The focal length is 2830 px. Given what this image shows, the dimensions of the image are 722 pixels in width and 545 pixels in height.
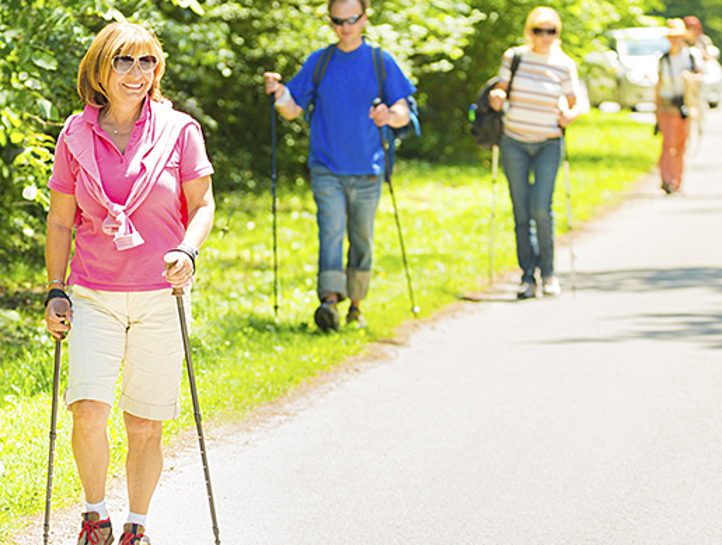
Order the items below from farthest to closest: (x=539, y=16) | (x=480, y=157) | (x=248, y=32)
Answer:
(x=480, y=157), (x=248, y=32), (x=539, y=16)

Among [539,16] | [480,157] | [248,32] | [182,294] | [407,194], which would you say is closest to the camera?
[182,294]

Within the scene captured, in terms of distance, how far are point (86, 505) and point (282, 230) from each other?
2101 centimetres

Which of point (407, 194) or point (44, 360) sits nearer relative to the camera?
point (44, 360)

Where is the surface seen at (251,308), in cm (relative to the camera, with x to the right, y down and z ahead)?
(-85, 28, 2193)

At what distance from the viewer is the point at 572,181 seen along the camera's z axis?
39.6m

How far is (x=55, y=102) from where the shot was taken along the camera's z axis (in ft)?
61.1

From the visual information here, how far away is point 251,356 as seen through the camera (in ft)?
58.3

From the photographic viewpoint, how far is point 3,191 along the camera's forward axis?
2464cm

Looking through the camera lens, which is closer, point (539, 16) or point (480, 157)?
point (539, 16)

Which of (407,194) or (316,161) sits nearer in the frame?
(316,161)

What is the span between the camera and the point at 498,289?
24321 mm

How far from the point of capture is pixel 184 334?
10157 millimetres

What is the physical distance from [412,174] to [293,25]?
1283 centimetres

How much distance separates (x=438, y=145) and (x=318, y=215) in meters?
28.4

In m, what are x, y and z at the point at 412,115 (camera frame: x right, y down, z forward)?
(0.35, -1.05, 18.89)

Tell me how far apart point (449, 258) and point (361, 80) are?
26.7 ft

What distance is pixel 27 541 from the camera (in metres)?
10.8

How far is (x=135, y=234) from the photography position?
9.87 metres

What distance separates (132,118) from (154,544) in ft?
5.66

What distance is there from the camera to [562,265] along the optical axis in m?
26.6

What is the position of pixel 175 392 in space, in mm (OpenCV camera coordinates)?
(-675, 440, 10337)

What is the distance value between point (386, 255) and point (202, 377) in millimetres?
10840
